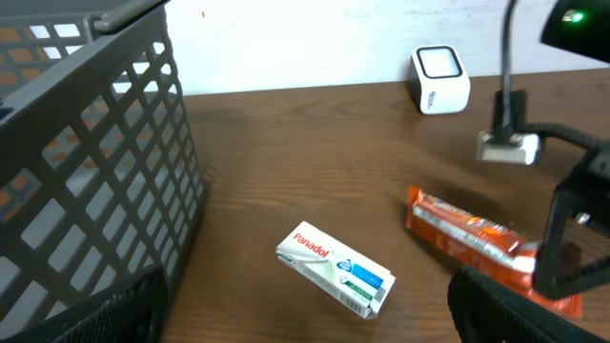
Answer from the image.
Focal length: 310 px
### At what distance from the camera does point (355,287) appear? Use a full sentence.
The depth of point (355,287) is 318 mm.

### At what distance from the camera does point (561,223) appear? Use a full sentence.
The depth of point (561,223) is 208 mm.

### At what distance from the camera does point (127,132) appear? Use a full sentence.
The depth of point (127,132) is 230 mm.

